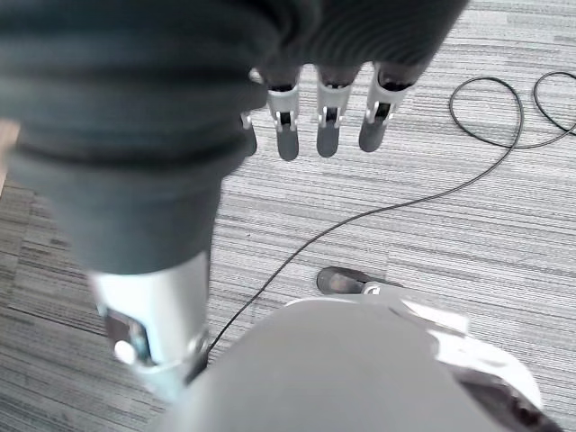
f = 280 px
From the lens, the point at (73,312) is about 73.8 cm away.
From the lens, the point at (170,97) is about 4.3 cm away.
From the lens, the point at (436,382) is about 8.7 cm away.
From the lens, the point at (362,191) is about 61.6 cm away.
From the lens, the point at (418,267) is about 59.1 cm away.
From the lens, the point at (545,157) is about 54.7 cm away.
